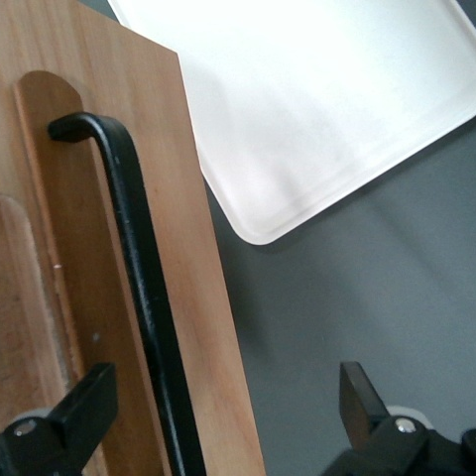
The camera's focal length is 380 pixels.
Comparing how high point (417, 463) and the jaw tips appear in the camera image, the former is lower.
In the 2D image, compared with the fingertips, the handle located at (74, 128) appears higher.
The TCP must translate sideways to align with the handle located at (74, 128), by 5.4 centimetres to the left.
